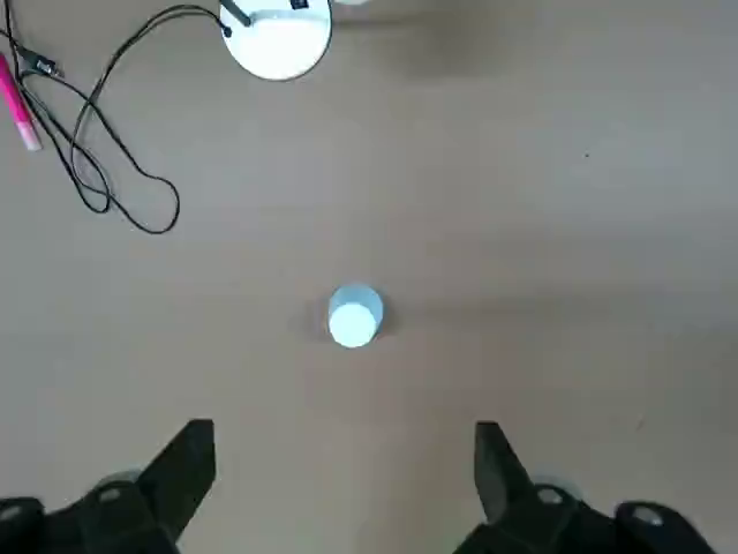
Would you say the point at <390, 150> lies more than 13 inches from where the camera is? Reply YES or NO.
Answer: YES
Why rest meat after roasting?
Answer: Resting lets the juices settle back into the meat, so it stays moist when cut.
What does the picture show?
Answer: A small pale blue and white cylindrical object sits on a plain beige surface between two black gripper fingers, with a looped black cord, a white disc and a pink pen-like object near the top left.
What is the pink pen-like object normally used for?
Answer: Writing or marking
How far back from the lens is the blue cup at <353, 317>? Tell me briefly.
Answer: It's about 21.6 inches away.
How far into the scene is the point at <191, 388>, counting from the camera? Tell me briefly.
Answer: Maybe 26.0 inches.
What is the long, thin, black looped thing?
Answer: It is an electrical cable.
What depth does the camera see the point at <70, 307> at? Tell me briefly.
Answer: Depth: 25.3 inches.
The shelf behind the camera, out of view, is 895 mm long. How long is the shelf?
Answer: The shelf is 895 mm long.
